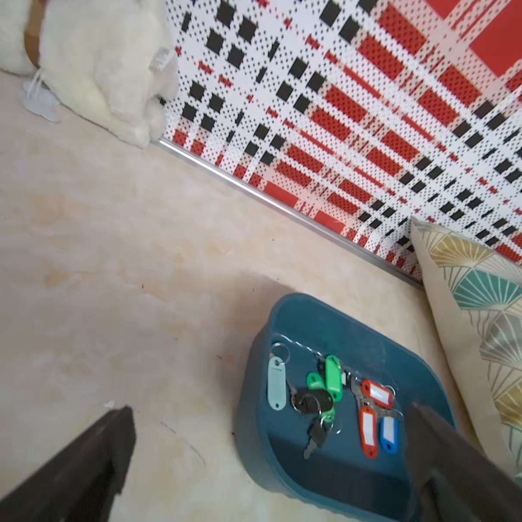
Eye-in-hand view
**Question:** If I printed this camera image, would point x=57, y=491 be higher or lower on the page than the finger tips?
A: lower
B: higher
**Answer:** A

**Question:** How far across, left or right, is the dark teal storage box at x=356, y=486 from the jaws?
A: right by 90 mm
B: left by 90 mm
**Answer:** A

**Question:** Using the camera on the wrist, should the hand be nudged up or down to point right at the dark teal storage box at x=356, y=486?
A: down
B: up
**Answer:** A

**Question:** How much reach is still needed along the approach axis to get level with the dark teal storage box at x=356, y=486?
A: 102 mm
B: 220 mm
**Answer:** A

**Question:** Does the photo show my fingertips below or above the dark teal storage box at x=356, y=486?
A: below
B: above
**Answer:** B

